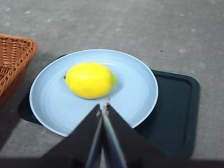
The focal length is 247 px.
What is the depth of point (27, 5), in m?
0.691
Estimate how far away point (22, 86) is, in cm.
43.6
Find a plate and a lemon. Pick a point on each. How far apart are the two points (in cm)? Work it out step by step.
Plate: at (137, 91), depth ~ 39.7 cm
Lemon: at (90, 81), depth ~ 36.2 cm
Offset across the image ~ 7.6 cm
Depth offset = 39.7 - 36.2 = 3.5 cm
Distance = sqrt(offset across the image**2 + depth offset**2) = sqrt(7.6**2 + 3.5**2) = 8.4 cm
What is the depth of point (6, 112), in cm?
39.4
